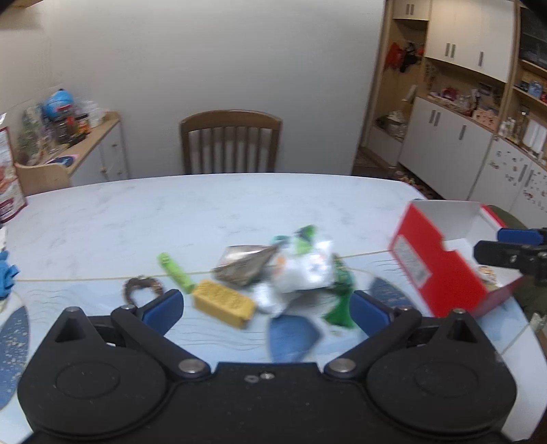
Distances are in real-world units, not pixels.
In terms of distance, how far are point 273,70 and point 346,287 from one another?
3.551 ft

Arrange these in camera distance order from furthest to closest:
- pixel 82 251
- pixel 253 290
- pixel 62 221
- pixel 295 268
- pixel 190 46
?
pixel 190 46, pixel 62 221, pixel 82 251, pixel 253 290, pixel 295 268

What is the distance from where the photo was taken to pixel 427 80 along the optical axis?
75.81 inches

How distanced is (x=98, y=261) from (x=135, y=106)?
927 mm

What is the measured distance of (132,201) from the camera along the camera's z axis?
487mm

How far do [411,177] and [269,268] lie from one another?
103.43 inches

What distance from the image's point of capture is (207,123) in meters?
1.003

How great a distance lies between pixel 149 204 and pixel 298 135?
999 millimetres

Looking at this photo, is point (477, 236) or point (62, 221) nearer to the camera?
point (62, 221)

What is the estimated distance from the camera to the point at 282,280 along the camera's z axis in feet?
0.946

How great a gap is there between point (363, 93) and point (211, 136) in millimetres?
856

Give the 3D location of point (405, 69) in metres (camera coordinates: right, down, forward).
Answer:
(1.667, -1.996, 2.299)

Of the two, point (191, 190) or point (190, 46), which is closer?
point (191, 190)

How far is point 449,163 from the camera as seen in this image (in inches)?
72.50

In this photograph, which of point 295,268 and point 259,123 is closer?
point 295,268

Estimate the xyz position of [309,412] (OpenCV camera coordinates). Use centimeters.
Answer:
(0.9, 3.8, 4.3)

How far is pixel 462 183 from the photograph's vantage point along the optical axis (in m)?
1.734

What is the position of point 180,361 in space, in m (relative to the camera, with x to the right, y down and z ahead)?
(-0.024, 0.035, 0.061)

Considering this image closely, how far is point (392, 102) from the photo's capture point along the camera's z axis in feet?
8.425

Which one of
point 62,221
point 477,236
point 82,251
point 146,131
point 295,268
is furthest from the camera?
point 146,131

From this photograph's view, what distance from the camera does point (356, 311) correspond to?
0.129m

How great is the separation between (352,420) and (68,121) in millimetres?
1134

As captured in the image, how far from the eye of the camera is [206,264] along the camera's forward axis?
38.0cm
